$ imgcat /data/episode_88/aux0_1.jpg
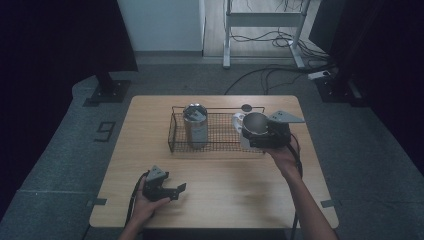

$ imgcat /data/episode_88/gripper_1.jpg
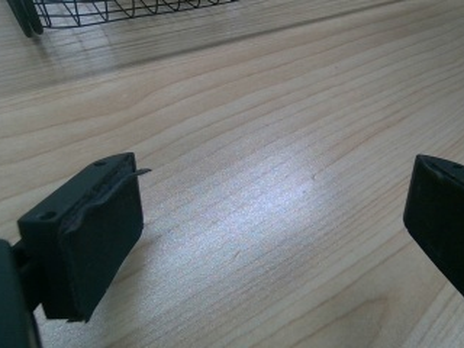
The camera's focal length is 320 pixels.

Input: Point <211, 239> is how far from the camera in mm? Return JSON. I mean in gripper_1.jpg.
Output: {"value_mm": 117}
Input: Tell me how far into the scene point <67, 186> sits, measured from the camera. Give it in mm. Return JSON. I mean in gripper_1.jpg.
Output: {"value_mm": 78}
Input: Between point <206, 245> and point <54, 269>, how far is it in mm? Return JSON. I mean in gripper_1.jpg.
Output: {"value_mm": 56}
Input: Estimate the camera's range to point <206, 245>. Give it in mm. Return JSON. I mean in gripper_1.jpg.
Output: {"value_mm": 115}
